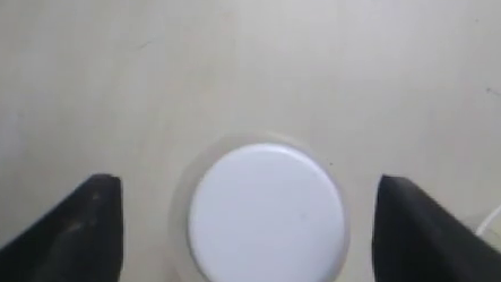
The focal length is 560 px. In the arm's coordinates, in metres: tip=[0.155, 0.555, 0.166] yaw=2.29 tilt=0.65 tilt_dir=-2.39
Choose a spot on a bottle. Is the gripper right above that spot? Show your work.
Bottle: at (268, 222)
Spot straight below the gripper: (251, 216)
Offset right in the image ~ 0.004 m
Offset up in the image ~ -0.002 m
Image right, in the arm's axes = (cos(yaw), sin(yaw)) = (cos(2.29), sin(2.29)) = (-0.659, 0.752)
Image up, in the arm's axes = (-sin(yaw), cos(yaw)) = (-0.752, -0.659)
Move = offset right * image right + offset up * image up = 0.004 * (-0.659, 0.752) + (-0.002) * (-0.752, -0.659) = (-0.001, 0.004) m
Goal = tip + move = (0.155, 0.555) + (-0.001, 0.004) = (0.154, 0.559) m
Distance to move = sqrt((-0.001)**2 + 0.004**2) = 0.004 m
Lined up (within 0.02 m)? 0.004 < 0.02, so yes
